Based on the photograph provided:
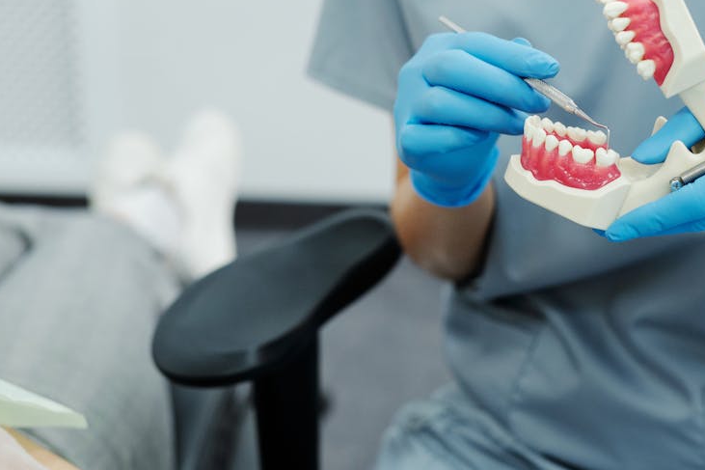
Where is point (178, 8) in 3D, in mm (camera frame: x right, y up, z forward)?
(-315, 411, 1849)

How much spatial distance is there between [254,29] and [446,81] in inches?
49.8

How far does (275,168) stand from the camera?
199 centimetres

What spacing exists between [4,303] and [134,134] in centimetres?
88

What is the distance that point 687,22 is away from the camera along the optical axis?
54 cm

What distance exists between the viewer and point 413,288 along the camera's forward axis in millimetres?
1874

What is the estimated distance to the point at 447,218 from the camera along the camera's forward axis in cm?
82

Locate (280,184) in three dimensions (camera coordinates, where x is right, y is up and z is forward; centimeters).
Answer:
(-14, 10, 201)

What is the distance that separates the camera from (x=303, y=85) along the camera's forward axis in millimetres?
1893

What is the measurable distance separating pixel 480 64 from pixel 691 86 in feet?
0.43

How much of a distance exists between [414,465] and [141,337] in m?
0.28

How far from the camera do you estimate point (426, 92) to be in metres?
0.66

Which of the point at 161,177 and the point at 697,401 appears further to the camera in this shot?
the point at 161,177

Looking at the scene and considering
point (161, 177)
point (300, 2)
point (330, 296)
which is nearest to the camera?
point (330, 296)

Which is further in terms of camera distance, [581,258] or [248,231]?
[248,231]

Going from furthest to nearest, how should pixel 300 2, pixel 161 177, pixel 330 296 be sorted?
pixel 300 2 > pixel 161 177 > pixel 330 296

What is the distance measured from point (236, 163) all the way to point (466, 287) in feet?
2.86

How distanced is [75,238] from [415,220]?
1.29 feet

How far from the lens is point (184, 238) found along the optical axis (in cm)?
138

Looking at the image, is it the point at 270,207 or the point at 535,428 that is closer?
the point at 535,428

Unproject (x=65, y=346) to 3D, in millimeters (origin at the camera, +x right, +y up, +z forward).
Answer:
(-235, -91, 845)

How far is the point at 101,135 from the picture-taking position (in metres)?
1.91

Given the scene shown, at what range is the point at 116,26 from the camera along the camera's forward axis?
184cm
